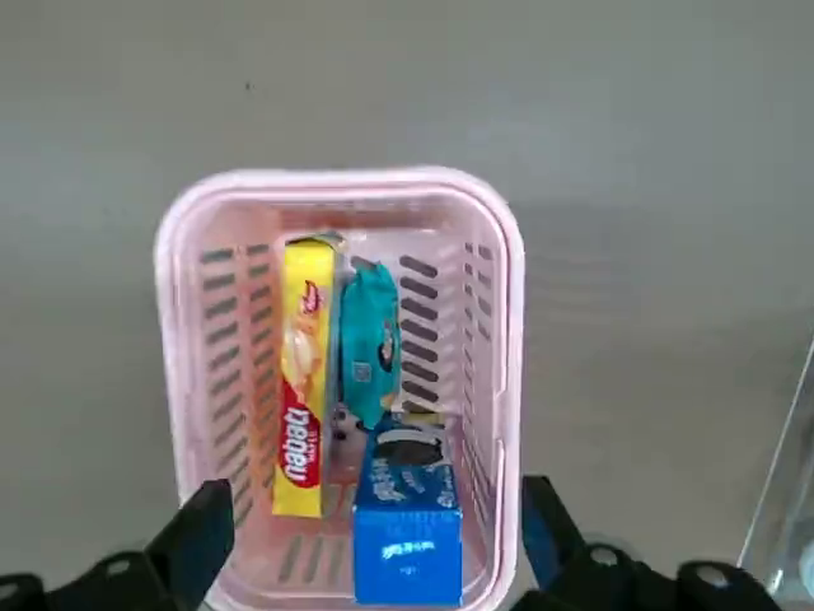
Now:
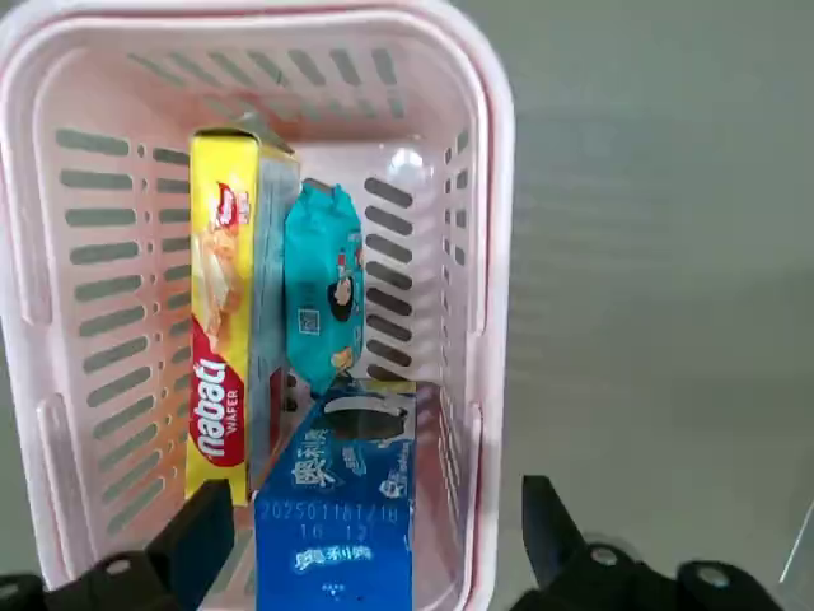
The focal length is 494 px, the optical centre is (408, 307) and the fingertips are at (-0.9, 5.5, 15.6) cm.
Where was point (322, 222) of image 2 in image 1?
[372, 297]
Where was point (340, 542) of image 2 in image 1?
[413, 539]
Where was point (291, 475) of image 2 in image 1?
[374, 494]
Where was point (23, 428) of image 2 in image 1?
[182, 467]
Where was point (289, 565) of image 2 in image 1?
[378, 556]
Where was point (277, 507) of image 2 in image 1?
[369, 516]
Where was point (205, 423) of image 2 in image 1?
[291, 455]
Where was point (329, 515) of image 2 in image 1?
[405, 520]
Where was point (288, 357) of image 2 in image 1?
[343, 399]
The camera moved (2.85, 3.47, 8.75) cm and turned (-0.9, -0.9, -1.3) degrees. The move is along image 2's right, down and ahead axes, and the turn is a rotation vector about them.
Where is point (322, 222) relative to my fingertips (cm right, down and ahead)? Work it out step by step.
In image 1: (372, 297)
Lens distortion: small
Corrected for the turn = (372, 297) rotated by (0.9, 0.9, 1.3) degrees = (380, 289)
Shift in y = 289 - 222 = 67 px
Pixels from centre = 289 - 307 = -18 px
Depth = (focal length · move down - pixels from centre · move ahead) / shift = (494 · 3.47 - (-18) · 8.75) / 67 = (1714.18 - (-157.5)) / 67 = 1871.68 / 67 = 27.9 cm
Right of the camera = (x - centre x) · depth / focal length = (322 - 408) · 27.9 / 494 = -4.9 cm
Down from the camera = (y - centre y) · depth / focal length = (222 - 307) · 27.9 / 494 = -4.8 cm
From the fingertips = (right, down, depth) - fingertips = (-4.9, -4.8, 27.9) - (-0.9, 5.5, 15.6) = (-4.0, -10.3, 12.3) cm
Is that point where the fingertips would close? no
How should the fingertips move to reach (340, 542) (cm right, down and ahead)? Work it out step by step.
In image 1: (413, 539)
Lens distortion: small
Corrected for the turn = (413, 539) rotated by (0.9, 0.9, 1.3) degrees = (416, 530)
Shift in x = 416 - 340 = 76 px
Pixels from centre = 416 - 408 = 8 px
Depth = (focal length · move right - pixels from centre · move ahead) / shift = (494 · 2.85 - 8 · 8.75) / 76 = (1407.9 - 70) / 76 = 1337.9 / 76 = 17.6 cm
Right of the camera = (x - centre x) · depth / focal length = (340 - 408) · 17.6 / 494 = -2.4 cm
Down from the camera = (y - centre y) · depth / focal length = (542 - 307) · 17.6 / 494 = 8.4 cm
From the fingertips = (right, down, depth) - fingertips = (-2.4, 8.4, 17.6) - (-0.9, 5.5, 15.6) = (-1.5, 2.9, 2.0) cm
Is that point where the fingertips would close? no
